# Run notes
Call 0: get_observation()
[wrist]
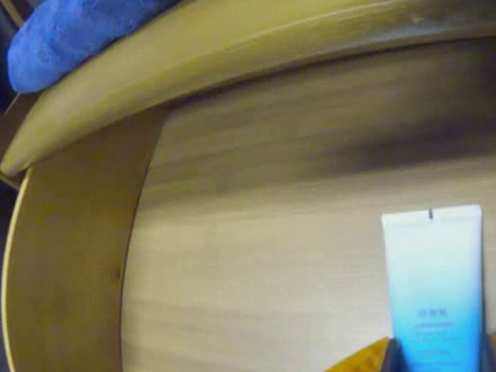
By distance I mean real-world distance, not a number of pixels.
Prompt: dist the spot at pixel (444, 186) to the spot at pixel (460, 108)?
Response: 6.5 cm

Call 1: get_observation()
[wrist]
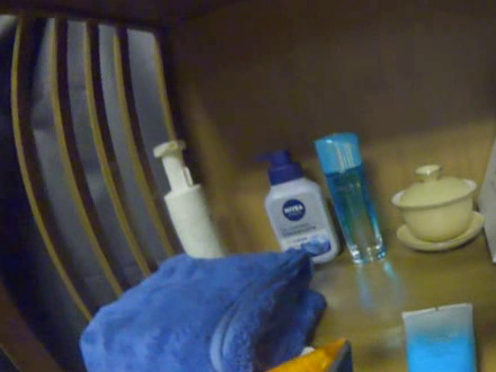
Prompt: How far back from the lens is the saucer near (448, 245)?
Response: 28.2 cm

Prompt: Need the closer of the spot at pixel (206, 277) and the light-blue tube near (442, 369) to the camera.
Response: The light-blue tube near (442, 369)

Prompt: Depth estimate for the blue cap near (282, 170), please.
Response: 36.3 cm

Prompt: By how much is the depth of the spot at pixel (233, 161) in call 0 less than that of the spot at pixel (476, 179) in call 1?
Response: 6.4 cm

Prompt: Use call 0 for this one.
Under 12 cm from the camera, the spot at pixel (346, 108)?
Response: No

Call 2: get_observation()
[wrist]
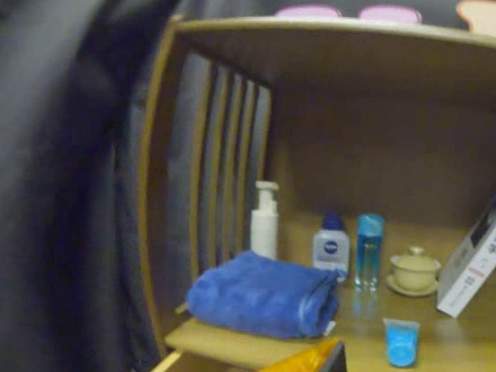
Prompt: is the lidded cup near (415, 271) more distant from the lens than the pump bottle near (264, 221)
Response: No

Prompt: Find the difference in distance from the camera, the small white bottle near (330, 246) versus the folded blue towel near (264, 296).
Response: 16.4 cm

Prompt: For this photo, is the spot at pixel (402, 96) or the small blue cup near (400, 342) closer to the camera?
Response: The small blue cup near (400, 342)

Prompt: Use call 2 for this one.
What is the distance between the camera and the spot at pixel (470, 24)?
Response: 59.2 cm

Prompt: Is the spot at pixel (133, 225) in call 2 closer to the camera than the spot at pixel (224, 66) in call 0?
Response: No

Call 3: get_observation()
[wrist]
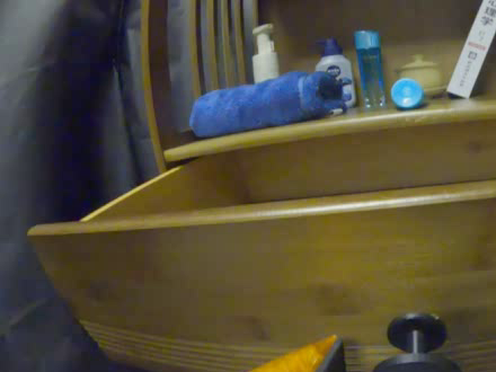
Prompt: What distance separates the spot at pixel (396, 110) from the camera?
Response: 35.0 cm

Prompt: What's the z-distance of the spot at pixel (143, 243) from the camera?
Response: 18.3 cm

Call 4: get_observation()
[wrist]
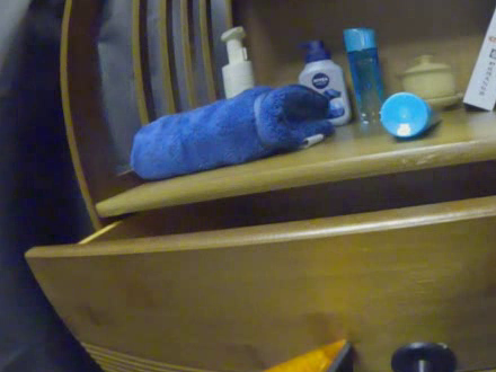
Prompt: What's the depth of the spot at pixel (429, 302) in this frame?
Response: 12.1 cm

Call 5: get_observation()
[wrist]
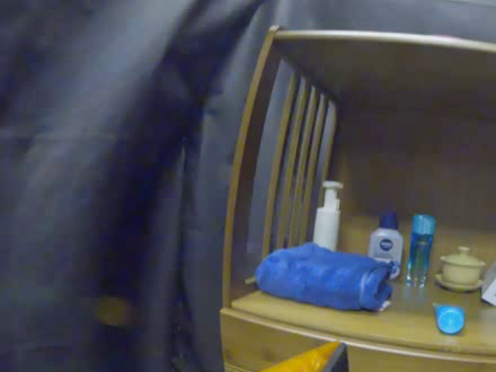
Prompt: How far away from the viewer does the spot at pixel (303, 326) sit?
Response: 40.1 cm

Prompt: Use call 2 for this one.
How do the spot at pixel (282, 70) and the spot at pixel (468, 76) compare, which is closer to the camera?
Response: The spot at pixel (468, 76)

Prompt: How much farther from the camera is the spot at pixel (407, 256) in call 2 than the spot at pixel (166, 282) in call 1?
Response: 23.0 cm

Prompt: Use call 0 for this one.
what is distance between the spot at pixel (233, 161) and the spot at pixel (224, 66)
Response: 16.0 cm

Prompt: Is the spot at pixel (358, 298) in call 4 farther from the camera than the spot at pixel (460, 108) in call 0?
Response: No

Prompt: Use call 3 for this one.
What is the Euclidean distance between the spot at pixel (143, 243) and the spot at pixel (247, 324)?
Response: 6.8 cm

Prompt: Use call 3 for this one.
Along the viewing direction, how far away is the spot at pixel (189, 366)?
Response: 20.6 cm

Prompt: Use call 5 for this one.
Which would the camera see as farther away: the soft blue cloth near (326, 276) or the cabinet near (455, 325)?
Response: The soft blue cloth

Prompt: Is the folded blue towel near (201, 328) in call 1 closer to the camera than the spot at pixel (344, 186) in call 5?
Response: Yes

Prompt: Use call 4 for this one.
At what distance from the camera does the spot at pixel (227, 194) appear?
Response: 25.2 cm

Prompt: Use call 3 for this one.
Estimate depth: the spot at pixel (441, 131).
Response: 34.8 cm

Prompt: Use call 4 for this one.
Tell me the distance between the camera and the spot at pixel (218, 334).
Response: 17.5 cm

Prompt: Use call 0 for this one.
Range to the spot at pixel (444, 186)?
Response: 17.9 cm

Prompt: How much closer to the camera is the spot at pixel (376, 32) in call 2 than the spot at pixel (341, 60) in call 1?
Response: 9.2 cm

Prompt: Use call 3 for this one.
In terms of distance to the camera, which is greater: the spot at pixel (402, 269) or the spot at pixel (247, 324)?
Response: The spot at pixel (247, 324)

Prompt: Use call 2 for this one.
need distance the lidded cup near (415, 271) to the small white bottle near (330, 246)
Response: 14.3 cm

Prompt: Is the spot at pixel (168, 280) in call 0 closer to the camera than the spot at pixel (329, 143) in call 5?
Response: Yes

